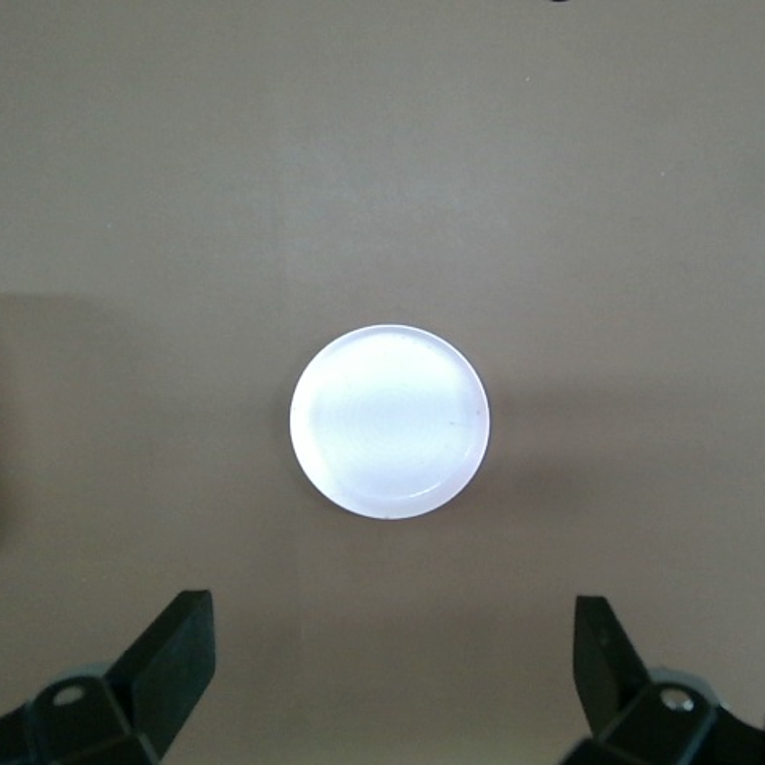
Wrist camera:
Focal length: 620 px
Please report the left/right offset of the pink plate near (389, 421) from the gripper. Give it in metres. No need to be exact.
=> left 0.03 m
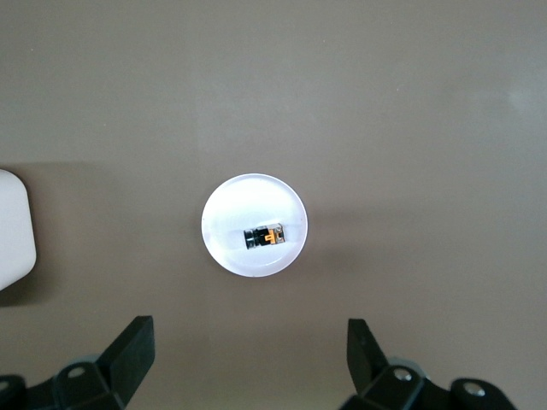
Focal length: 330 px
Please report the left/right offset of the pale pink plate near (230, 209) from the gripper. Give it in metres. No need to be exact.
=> left 0.07 m
